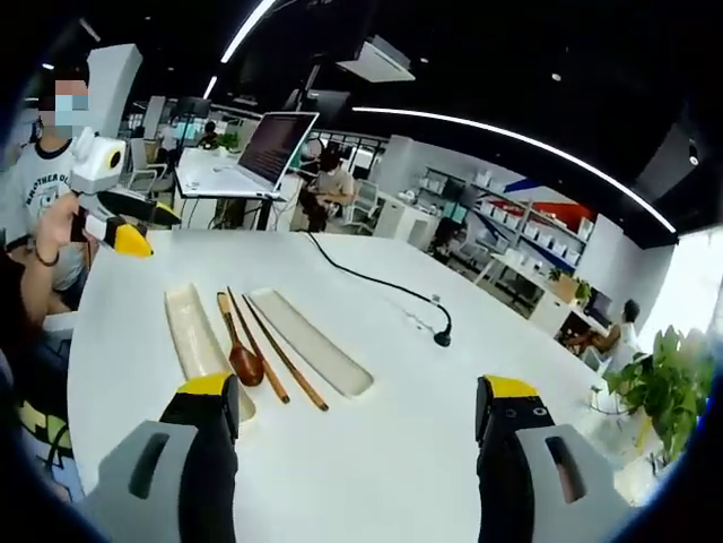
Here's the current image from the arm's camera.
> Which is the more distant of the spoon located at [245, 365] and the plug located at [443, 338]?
the plug
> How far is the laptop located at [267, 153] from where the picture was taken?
60.8 cm
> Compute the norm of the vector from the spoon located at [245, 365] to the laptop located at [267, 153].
61.2 cm
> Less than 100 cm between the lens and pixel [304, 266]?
yes
